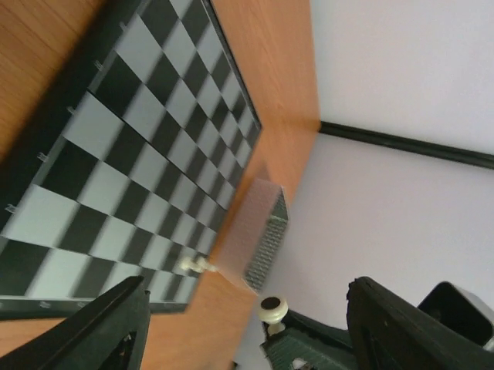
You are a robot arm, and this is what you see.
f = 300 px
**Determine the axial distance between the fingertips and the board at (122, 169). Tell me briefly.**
Around 13.6 centimeters forward.

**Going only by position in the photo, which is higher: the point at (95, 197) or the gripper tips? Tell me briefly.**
The point at (95, 197) is higher in the photo.

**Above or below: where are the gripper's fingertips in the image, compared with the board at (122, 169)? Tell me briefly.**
In the image, the gripper's fingertips are below the board at (122, 169).

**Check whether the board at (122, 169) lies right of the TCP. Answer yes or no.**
No.

